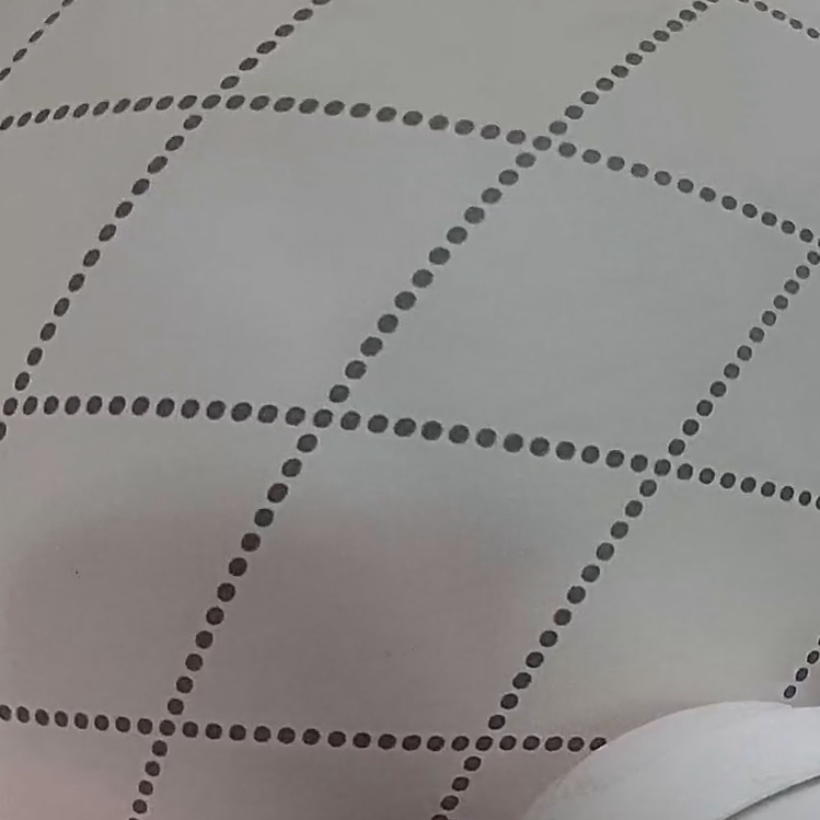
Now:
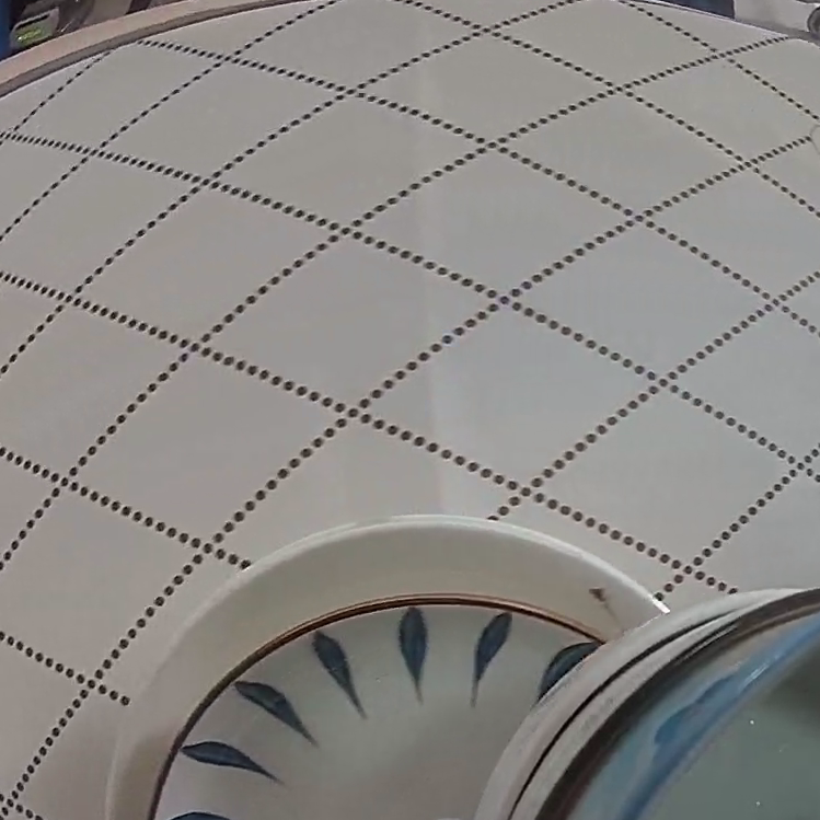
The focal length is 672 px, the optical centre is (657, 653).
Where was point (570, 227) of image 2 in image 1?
out of view
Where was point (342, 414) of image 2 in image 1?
out of view
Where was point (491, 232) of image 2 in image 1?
out of view
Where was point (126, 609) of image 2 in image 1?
out of view
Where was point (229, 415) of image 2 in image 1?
out of view
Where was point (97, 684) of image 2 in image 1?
out of view
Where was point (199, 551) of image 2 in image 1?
out of view
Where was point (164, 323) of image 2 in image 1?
out of view
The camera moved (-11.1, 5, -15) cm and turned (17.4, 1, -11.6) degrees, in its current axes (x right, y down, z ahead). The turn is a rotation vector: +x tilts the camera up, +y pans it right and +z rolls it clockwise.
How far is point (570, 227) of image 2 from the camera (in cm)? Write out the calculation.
Same point in image 1: out of view, so can't triangulate
Depth by eye ≈ 20.1 cm
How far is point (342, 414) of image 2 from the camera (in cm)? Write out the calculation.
Same point in image 1: out of view, so can't triangulate
Depth by eye ≈ 18.3 cm
